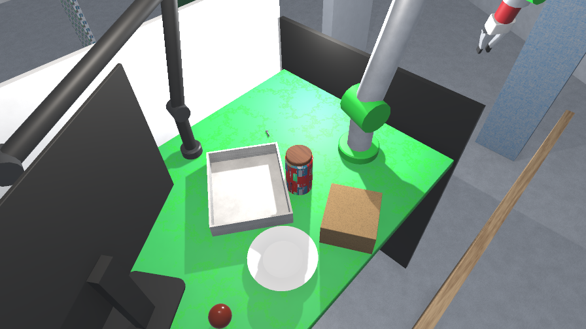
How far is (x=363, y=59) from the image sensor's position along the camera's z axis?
49.23 inches

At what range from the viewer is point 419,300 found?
1729 millimetres

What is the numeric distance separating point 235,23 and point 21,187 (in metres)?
0.97

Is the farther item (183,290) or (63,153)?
(183,290)

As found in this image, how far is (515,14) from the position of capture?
1052mm

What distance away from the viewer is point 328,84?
1.45 meters

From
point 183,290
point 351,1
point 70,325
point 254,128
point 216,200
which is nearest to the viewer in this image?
point 70,325

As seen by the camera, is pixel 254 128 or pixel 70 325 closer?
pixel 70 325

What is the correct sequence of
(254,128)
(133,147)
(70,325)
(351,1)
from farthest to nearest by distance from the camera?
(351,1), (254,128), (133,147), (70,325)

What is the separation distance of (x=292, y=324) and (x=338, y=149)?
597 mm

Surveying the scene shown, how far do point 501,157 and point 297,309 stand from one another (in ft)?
6.47

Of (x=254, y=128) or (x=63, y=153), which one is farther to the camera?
(x=254, y=128)

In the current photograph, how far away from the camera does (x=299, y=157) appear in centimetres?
104.2

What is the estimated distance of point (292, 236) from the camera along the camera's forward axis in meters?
1.04

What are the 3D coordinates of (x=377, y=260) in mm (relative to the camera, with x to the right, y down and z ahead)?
(433, 496, 1867)

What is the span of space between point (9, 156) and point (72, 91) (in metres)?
0.16

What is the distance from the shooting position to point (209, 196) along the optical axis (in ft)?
3.56

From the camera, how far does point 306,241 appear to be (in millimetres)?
1020

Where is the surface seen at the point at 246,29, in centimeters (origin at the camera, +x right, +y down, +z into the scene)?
(-17.3, -50.8, 135.9)

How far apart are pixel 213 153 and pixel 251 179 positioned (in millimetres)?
157

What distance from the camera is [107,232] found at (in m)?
0.73

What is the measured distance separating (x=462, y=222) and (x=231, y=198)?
4.734ft

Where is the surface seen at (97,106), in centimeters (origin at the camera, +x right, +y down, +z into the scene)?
(-35.2, -10.5, 65.3)
